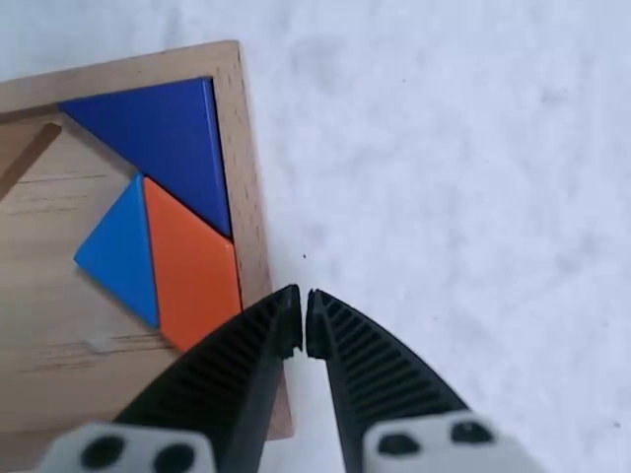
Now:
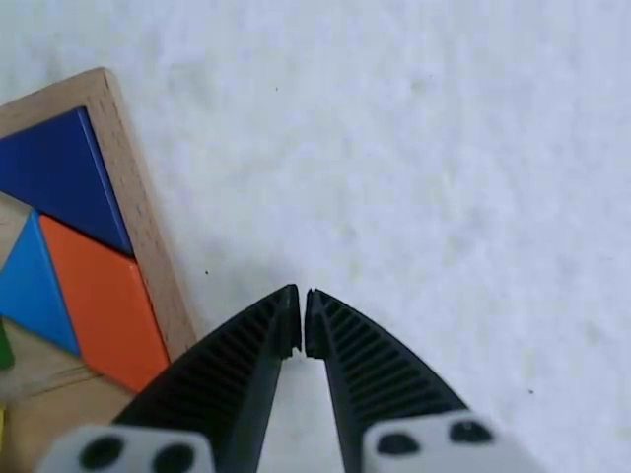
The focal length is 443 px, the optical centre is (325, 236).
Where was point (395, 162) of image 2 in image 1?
[513, 171]
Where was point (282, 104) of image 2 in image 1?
[404, 96]
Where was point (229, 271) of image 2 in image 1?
[325, 258]
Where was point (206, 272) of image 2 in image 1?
[304, 256]
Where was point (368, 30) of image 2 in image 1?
[505, 32]
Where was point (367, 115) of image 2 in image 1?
[491, 120]
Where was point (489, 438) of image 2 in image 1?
on the gripper
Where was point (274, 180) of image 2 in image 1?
[385, 172]
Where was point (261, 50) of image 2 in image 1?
[391, 37]
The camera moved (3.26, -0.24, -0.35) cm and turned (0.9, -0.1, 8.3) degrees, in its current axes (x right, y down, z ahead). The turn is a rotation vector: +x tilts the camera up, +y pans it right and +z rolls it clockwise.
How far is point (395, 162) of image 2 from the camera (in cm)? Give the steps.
In image 1: (513, 171)
Lens distortion: small
Without the rotation = (513, 171) rotated by (-0.9, 0.1, -8.3) degrees = (503, 152)
Shift in x = 503 - 395 = 108 px
Pixels from centre = 503 - 325 = 178 px
Depth = (focal length · move right - pixels from centre · move ahead) / shift = (443 · 3.26 - 178 · (-0.35)) / 108 = (1444.18 - (-62.3)) / 108 = 1506.48 / 108 = 13.9 cm
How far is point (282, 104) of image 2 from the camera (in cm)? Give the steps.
In image 1: (404, 96)
Lens distortion: small
Without the rotation = (404, 96) rotated by (-0.9, 0.1, -8.3) degrees = (384, 94)
Shift in x = 384 - 282 = 102 px
Pixels from centre = 384 - 325 = 59 px
Depth = (focal length · move right - pixels from centre · move ahead) / shift = (443 · 3.26 - 59 · (-0.35)) / 102 = (1444.18 - (-20.65)) / 102 = 1464.83 / 102 = 14.4 cm
